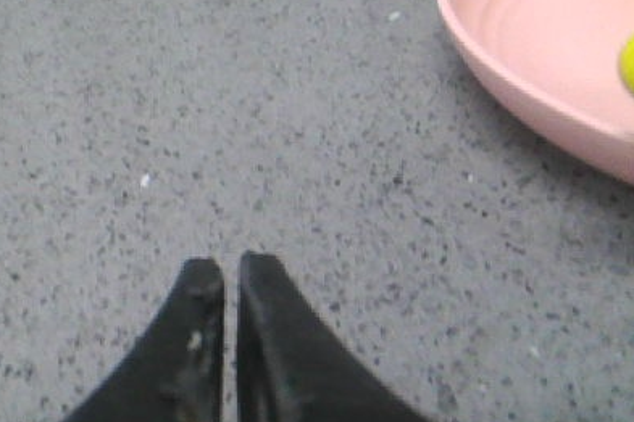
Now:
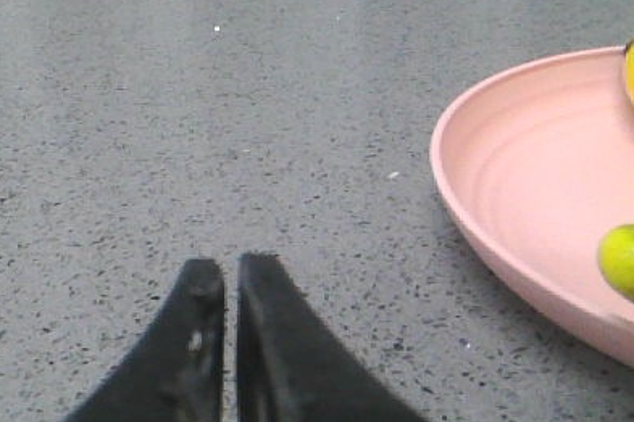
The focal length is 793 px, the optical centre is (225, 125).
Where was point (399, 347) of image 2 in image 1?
[398, 181]
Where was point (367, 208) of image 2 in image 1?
[366, 49]
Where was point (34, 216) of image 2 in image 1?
[17, 66]
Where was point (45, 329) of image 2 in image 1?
[32, 174]
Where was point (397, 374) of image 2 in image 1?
[396, 206]
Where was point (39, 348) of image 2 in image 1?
[26, 193]
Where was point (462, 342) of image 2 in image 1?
[464, 174]
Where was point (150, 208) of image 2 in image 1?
[138, 56]
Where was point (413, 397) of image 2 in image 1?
[413, 229]
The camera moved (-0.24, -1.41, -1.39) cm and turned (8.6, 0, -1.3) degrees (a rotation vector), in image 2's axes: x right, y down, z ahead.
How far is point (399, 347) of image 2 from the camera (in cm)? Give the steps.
Same point in image 1: (398, 181)
Lens distortion: small
Without the rotation = (398, 181) rotated by (-8.6, 0, 1.3) degrees = (399, 307)
Disparity in y = 307 - 347 = -40 px
Pixels from centre = 307 - 125 = 182 px
Depth = (focal length * move down - pixels from centre * move ahead) / disparity = (793 * (-1.41) - 182 * (-1.39)) / (-40) = (-1118.13 - (-252.98)) / (-40) = -865.15 / (-40) = 21.6 cm
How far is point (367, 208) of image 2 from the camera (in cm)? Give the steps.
Same point in image 1: (366, 49)
Lens distortion: small
Without the rotation = (366, 49) rotated by (-8.6, 0, 1.3) degrees = (366, 172)
Disparity in y = 172 - 208 = -36 px
Pixels from centre = 172 - 125 = 47 px
Depth = (focal length * move down - pixels from centre * move ahead) / disparity = (793 * (-1.41) - 47 * (-1.39)) / (-36) = (-1118.13 - (-65.33)) / (-36) = -1052.8 / (-36) = 29.2 cm
